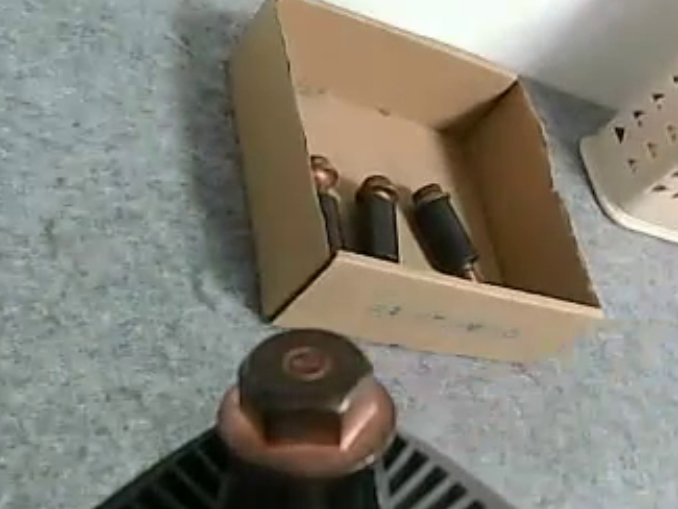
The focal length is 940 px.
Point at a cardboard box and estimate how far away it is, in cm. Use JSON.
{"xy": [332, 82], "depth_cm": 47.8}
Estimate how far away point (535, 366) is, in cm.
46.4
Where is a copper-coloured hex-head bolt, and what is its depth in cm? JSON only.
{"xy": [305, 411], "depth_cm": 11.5}
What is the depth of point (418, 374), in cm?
41.4
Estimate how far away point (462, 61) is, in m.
0.482
